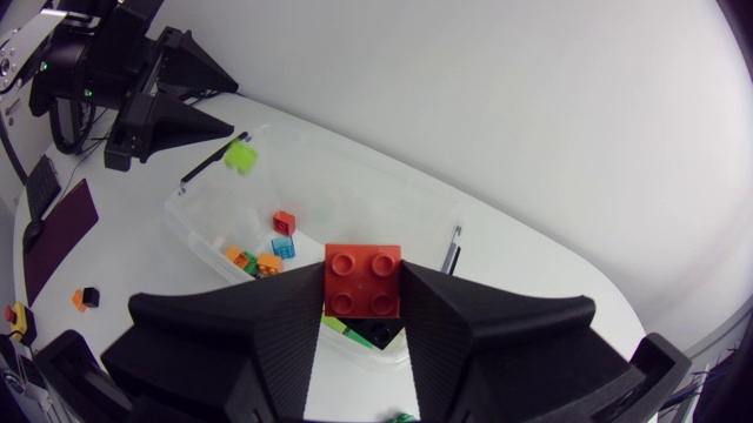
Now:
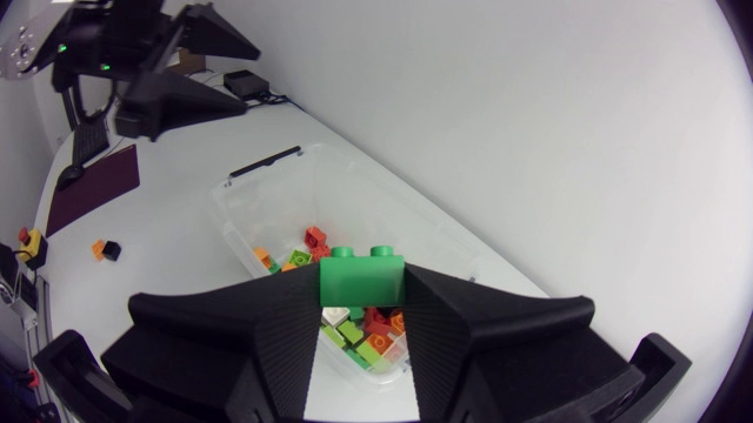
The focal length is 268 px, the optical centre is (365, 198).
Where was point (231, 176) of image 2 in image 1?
[183, 182]
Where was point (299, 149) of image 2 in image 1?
[246, 135]
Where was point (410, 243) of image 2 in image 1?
[383, 205]
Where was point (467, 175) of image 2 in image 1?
[423, 124]
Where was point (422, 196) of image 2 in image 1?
[381, 154]
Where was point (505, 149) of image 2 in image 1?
[457, 91]
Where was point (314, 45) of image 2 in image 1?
[241, 27]
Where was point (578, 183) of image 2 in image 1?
[538, 113]
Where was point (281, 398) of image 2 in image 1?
on the gripper
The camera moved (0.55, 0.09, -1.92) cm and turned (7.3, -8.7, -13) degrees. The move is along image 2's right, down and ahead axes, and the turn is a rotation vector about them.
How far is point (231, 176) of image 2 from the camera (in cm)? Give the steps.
In image 1: (183, 182)
Lens distortion: too large to triangulate
Depth ~ 29.1 cm
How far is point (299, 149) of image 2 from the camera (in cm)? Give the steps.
In image 1: (246, 135)
Lens distortion: too large to triangulate
Depth ~ 35.1 cm
